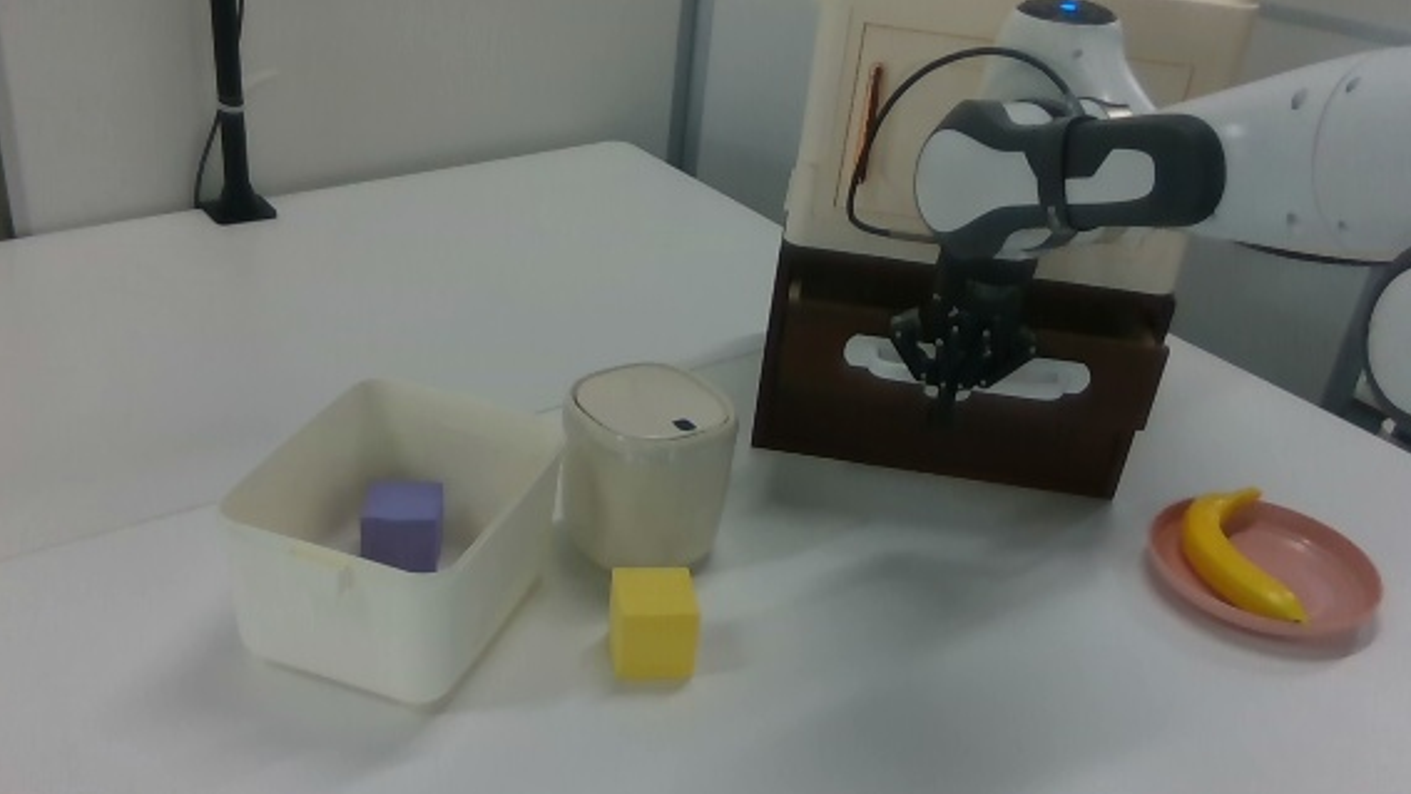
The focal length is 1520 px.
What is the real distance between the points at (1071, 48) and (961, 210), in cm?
14.9
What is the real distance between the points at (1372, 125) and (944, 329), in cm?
48.2
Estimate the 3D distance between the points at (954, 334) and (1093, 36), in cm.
26.3
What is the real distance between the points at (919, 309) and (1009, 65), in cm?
21.6
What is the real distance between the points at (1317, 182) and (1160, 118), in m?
0.100
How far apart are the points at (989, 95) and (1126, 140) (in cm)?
23.3
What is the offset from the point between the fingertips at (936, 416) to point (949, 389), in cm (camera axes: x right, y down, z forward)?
0.5, -2.1, -2.9
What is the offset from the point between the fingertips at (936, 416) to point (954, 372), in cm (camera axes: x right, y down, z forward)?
0.9, -3.5, -3.0
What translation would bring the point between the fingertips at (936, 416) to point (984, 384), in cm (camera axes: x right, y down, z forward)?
3.1, -2.4, -4.1
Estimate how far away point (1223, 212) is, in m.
0.823
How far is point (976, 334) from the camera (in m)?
1.204
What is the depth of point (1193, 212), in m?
0.830
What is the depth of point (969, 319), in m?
1.200
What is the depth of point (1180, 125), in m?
0.826
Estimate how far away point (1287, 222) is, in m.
0.803
